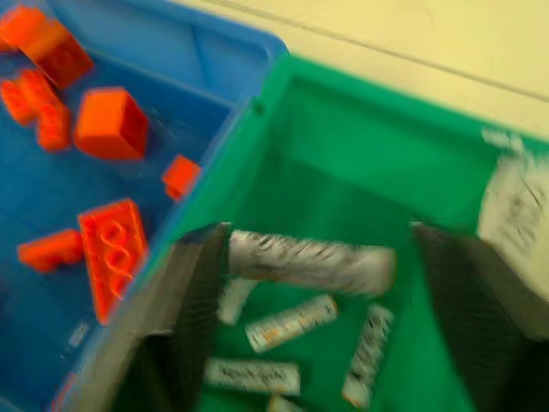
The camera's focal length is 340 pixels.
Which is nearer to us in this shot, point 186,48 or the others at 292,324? The others at 292,324.
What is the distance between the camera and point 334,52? 0.261 metres.
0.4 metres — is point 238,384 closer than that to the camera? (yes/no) Yes.
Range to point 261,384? 0.169 metres.
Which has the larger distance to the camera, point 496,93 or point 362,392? Point 496,93.
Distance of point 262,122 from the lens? 0.153 metres.
